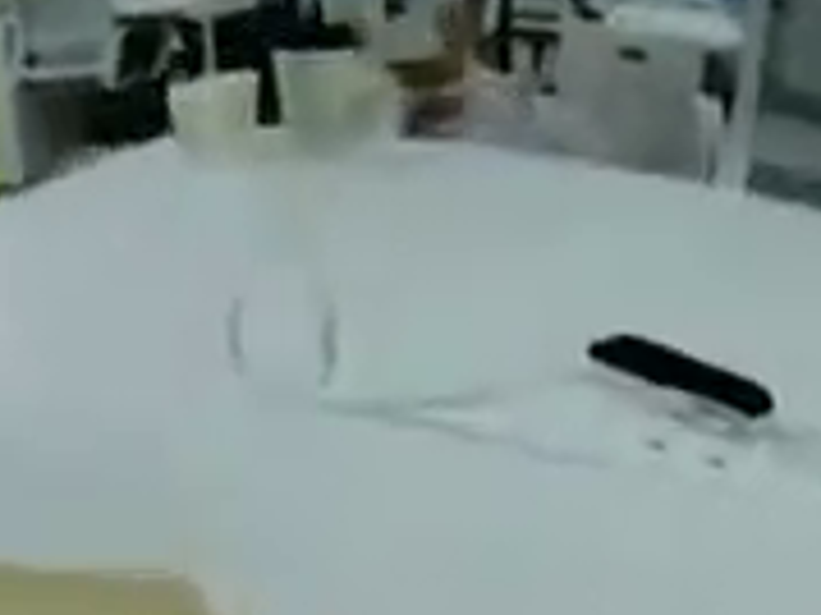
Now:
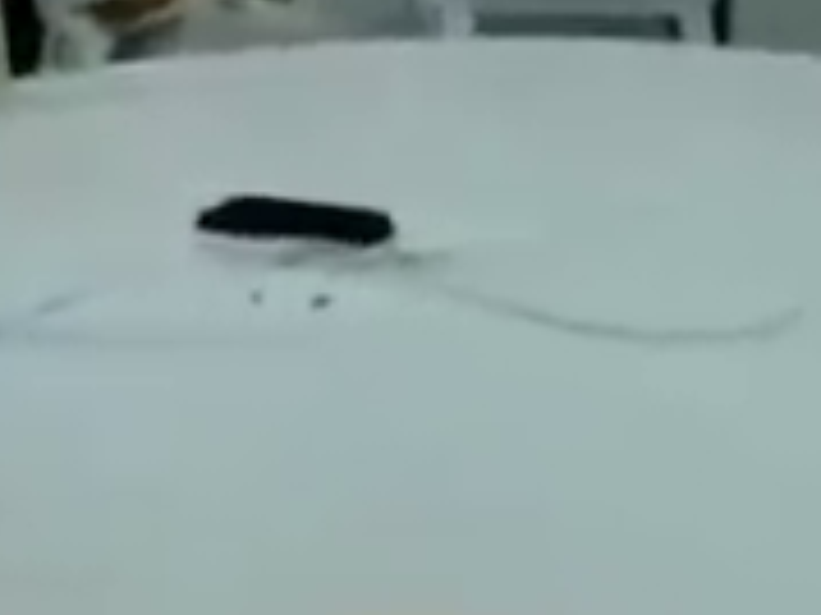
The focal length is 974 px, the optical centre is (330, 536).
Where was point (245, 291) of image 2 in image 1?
[643, 434]
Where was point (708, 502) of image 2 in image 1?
out of view
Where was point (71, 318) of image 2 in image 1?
[479, 419]
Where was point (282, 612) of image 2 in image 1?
out of view
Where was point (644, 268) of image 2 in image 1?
out of view
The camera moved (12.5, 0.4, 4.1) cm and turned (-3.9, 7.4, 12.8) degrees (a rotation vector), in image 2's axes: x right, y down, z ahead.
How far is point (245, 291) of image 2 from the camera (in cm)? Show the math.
Match in image 1: (643, 434)
Lens distortion: too large to triangulate
Estimated depth: about 46.7 cm
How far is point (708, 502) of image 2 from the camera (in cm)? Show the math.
Match in image 1: out of view, so can't triangulate
Estimated depth: about 31.1 cm
